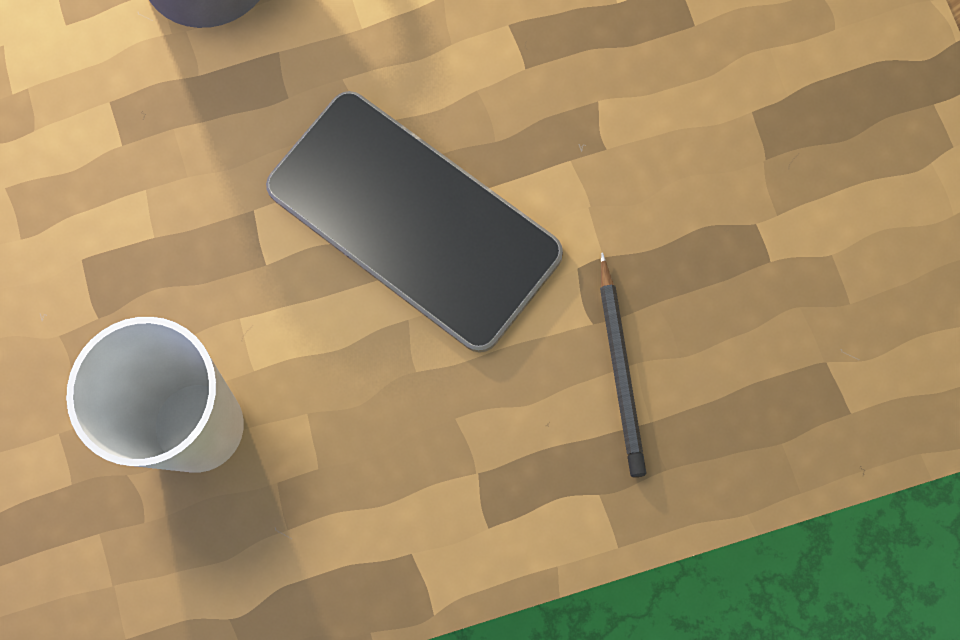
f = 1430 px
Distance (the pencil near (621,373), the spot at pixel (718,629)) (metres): 0.713
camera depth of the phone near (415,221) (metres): 0.747
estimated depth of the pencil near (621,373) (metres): 0.720
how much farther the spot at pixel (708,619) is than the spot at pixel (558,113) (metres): 0.600
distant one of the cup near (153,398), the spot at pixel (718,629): spot at pixel (718,629)
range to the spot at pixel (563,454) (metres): 0.720
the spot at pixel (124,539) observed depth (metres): 0.726
